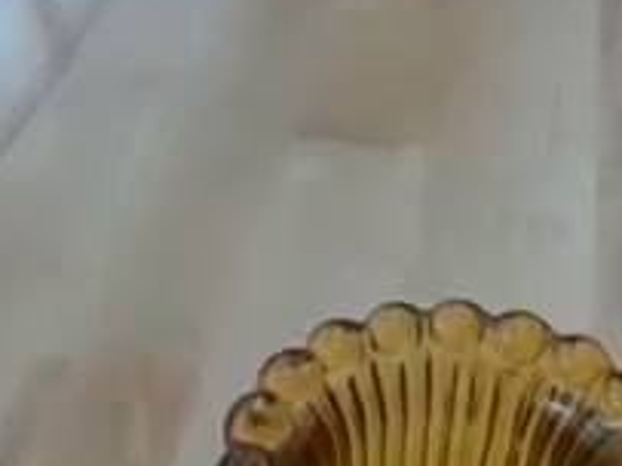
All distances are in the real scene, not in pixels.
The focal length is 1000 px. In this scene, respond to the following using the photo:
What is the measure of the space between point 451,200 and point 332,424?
0.190 meters

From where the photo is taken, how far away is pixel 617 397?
3.71 inches

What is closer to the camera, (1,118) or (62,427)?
(62,427)

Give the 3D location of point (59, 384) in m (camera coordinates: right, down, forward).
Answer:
(-0.060, 0.037, 0.237)

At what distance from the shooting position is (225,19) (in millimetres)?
357

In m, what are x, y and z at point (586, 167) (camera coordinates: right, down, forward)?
(0.082, -0.019, 0.295)

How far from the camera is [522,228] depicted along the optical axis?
0.902ft

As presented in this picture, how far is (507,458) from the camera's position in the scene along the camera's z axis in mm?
102

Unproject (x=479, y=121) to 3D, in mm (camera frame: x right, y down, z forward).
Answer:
(53, -34, 313)

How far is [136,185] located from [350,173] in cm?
6.2

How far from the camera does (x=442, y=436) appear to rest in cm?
10.5

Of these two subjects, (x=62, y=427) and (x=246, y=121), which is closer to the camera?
(x=62, y=427)

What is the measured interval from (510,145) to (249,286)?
0.317 feet

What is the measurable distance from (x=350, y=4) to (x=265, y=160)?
9.3 cm

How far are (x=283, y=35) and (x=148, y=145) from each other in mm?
73

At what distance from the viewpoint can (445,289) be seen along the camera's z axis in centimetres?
25.8

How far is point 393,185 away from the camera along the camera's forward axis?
11.38 inches

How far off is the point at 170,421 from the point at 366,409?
13.4 centimetres

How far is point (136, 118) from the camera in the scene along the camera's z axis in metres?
0.315

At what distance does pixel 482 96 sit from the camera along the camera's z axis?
321mm
